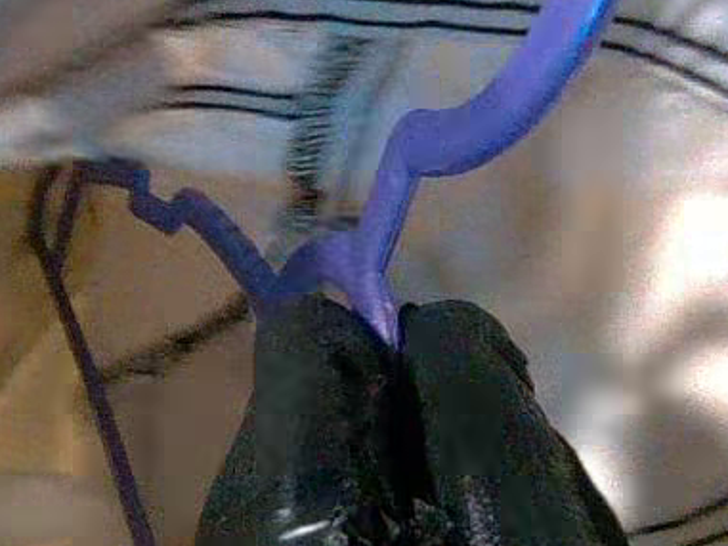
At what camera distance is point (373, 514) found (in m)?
0.061

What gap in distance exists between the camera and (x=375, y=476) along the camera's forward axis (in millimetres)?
64

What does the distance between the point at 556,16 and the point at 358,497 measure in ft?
0.158

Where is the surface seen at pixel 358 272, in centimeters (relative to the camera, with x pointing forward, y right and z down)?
(9.6, -0.1, 0.0)

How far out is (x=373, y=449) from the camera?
67mm

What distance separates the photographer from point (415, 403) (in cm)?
7.4

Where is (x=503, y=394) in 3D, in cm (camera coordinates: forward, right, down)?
(7.5, 1.3, 1.2)

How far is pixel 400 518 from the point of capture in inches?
2.48

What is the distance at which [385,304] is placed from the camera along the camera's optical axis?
9.0 centimetres

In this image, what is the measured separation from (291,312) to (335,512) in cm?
2.9

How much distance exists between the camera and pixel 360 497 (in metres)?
0.061

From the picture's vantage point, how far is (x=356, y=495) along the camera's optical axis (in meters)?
0.061

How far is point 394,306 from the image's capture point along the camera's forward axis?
93 mm

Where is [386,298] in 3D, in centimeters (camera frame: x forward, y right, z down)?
(9.2, 0.3, 0.3)
